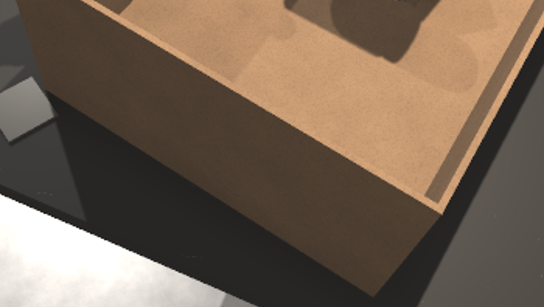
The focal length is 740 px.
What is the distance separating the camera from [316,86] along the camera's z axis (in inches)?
31.99

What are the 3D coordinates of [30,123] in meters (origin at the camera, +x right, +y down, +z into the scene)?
(-0.249, -0.032, 0.758)

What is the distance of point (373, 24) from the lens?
0.86 metres

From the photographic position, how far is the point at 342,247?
0.67 m

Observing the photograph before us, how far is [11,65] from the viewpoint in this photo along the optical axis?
790 millimetres

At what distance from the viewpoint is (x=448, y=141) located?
798mm

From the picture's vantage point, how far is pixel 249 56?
821mm

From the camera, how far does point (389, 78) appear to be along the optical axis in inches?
32.53

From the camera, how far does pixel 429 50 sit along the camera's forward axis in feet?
2.78
